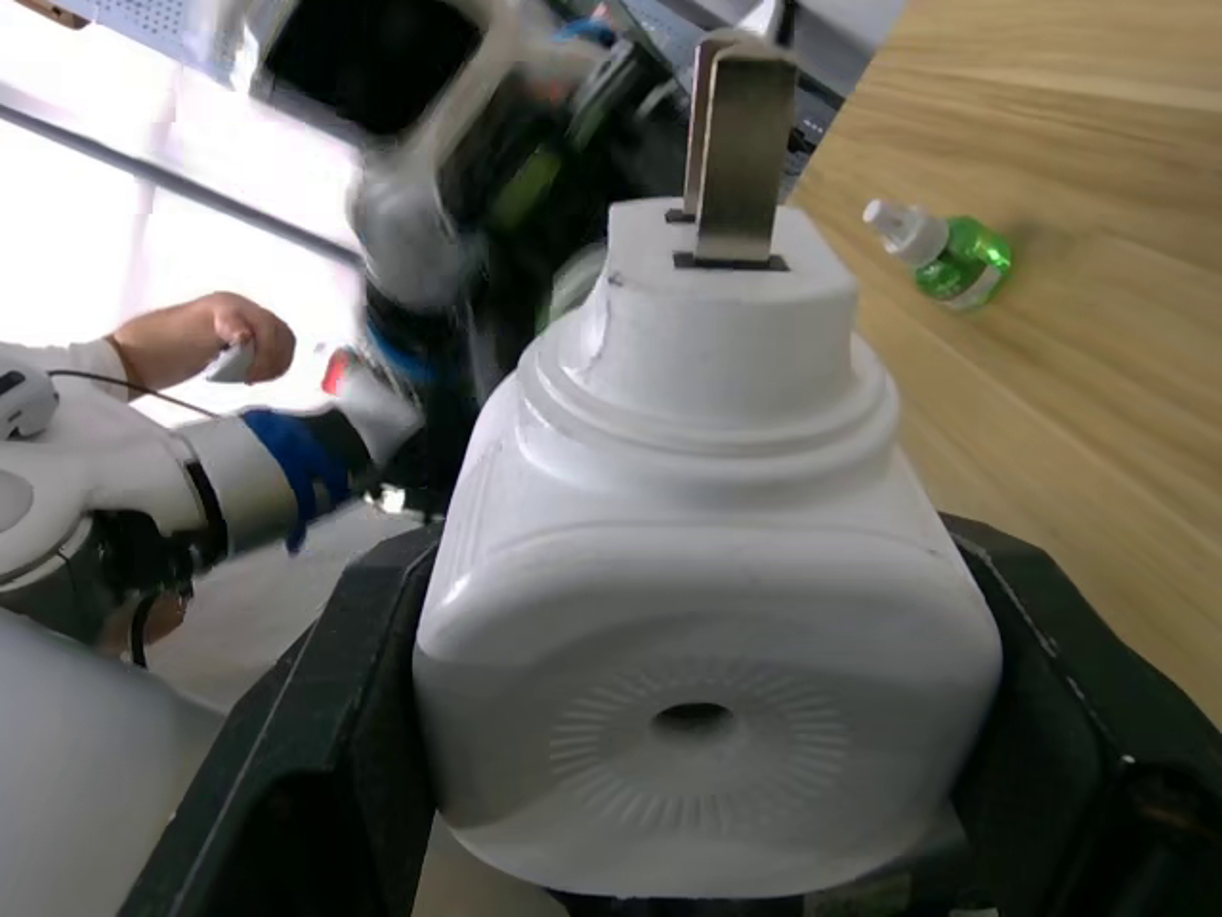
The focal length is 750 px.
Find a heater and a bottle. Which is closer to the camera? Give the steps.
Heater: pixel (707, 633), depth ≈ 6.4 cm
Bottle: pixel (940, 255), depth ≈ 39.5 cm
Depths: 6.4 < 39.5
Closer to the camera: heater
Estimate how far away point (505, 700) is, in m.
0.068
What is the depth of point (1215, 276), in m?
0.290
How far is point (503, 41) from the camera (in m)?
0.164
